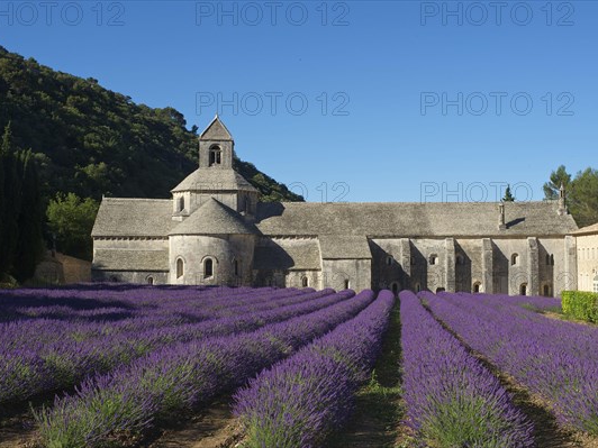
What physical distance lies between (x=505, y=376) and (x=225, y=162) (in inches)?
1426

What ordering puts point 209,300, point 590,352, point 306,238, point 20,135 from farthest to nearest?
point 20,135, point 306,238, point 209,300, point 590,352

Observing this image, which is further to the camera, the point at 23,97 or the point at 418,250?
the point at 23,97

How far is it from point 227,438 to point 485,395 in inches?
105

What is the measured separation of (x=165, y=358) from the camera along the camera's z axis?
8.01 meters

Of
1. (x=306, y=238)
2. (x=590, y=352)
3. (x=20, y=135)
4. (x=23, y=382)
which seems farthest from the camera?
(x=20, y=135)

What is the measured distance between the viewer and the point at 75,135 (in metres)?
70.4

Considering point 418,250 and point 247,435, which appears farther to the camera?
point 418,250

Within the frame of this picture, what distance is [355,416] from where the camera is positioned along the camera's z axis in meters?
7.71

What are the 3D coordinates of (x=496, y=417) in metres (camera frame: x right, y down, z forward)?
(1.75, 1.71, 5.35)

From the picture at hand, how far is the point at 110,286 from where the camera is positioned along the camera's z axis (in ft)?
101

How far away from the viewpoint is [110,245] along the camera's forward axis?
137 ft

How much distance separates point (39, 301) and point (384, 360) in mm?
10443

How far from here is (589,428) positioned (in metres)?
6.10

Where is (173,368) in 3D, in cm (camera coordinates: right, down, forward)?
(-152, 175, 735)

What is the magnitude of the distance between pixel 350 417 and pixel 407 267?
3543 centimetres

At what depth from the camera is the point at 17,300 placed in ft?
56.9

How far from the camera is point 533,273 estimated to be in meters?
41.7

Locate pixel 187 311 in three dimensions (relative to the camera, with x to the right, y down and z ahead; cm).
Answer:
(-320, 251, 1740)

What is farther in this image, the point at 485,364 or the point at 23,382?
the point at 485,364

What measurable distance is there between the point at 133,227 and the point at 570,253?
3045 cm

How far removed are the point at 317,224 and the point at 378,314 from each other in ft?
86.8

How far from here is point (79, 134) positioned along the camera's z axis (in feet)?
232
